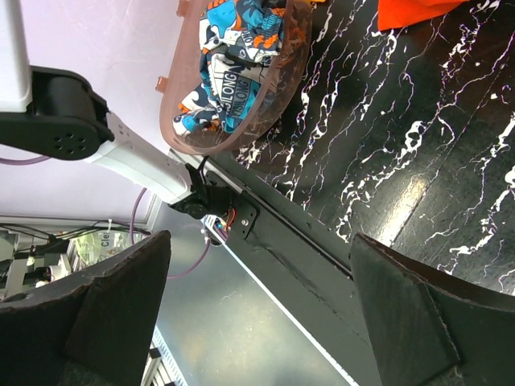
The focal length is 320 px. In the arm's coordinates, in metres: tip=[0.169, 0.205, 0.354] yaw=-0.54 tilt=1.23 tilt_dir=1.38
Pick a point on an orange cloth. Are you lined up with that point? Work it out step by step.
Orange cloth: at (397, 14)
Spot straight below the gripper: (450, 252)
Error right in the image ≈ -0.015 m
Error up in the image ≈ 0.330 m
Image right, in the arm's axes = (cos(yaw), sin(yaw)) = (cos(-0.54), sin(-0.54)) = (0.858, -0.514)
Image up, in the arm's axes = (-sin(yaw), cos(yaw)) = (0.514, 0.858)
Move = error right × image right + error up × image up = -0.015 × (0.858, -0.514) + 0.330 × (0.514, 0.858) = (0.157, 0.291) m
Goal = tip + move = (0.169, 0.205) + (0.157, 0.291) = (0.326, 0.496) m
Distance to move = √(0.157² + 0.291²) = 0.331 m
Lined up (within 0.02 m)? 0.331 ≥ 0.02, so no
